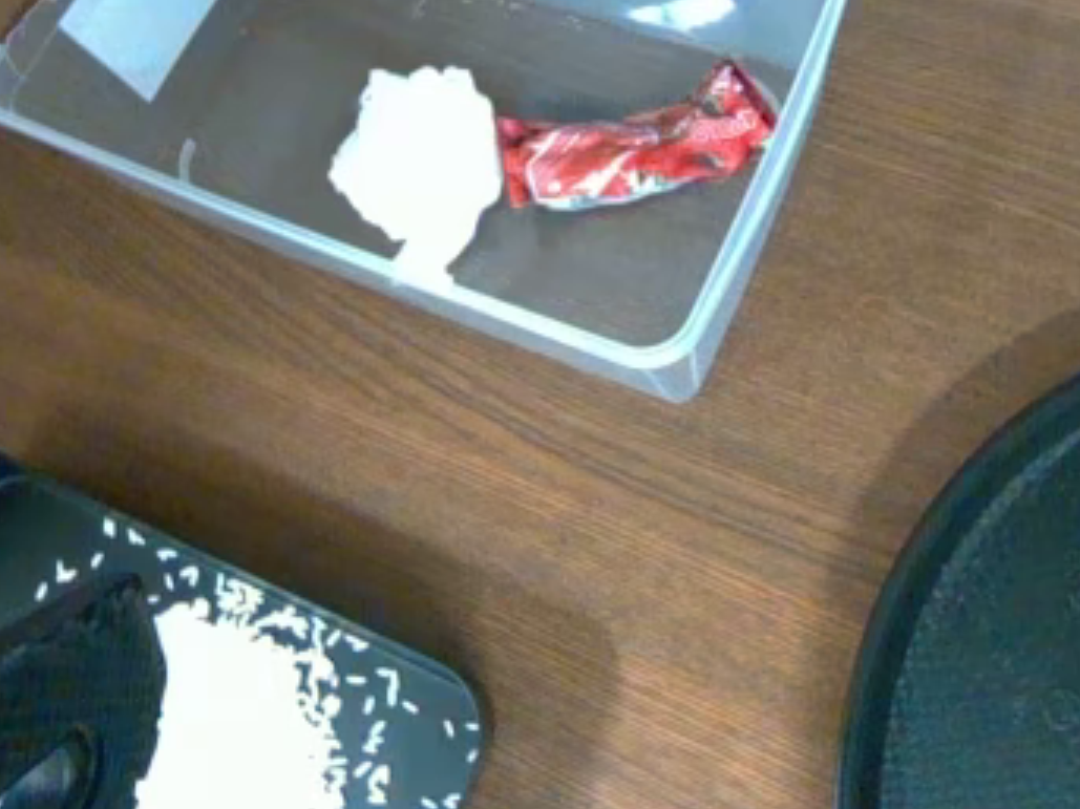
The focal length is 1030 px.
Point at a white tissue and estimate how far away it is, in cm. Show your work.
Location: (420, 152)
Edge pixels: (391, 234), (463, 70)
Span in pixels = sqrt((463 - 391)^2 + (234 - 70)^2) = 179 px
Actual span ≈ 7.8 cm
Depth = focal length * actual span / span in pixels = 1030 * 7.8 / 179 = 44.9 cm
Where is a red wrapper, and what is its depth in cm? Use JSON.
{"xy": [609, 162], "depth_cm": 43.1}
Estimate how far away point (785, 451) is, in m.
0.404
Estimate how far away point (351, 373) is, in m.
0.440
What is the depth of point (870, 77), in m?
0.466
